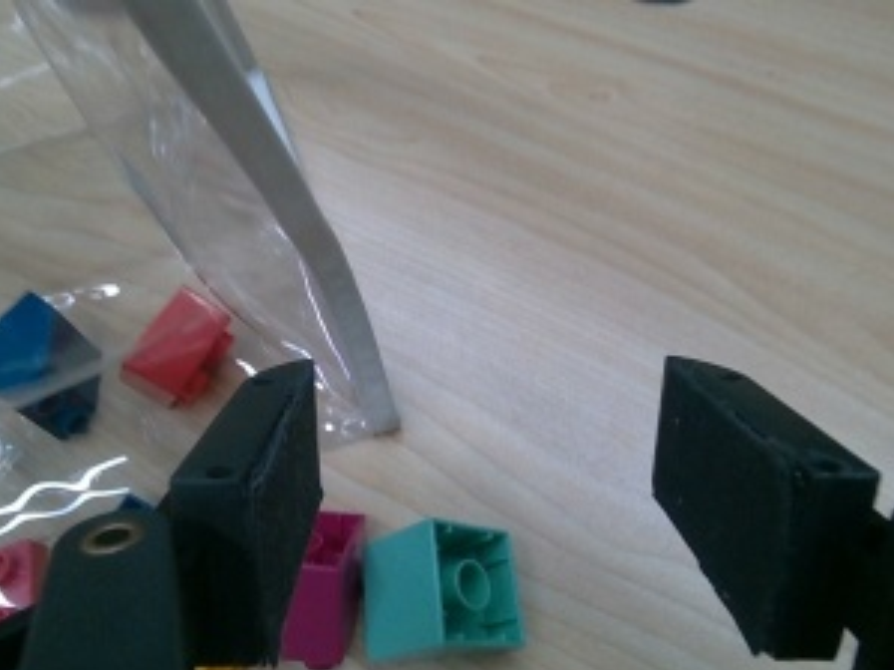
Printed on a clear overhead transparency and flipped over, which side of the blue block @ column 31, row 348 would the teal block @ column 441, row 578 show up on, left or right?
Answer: left
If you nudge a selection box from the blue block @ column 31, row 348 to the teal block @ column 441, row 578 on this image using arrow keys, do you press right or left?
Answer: right
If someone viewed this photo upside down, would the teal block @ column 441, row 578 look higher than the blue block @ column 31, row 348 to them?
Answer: yes
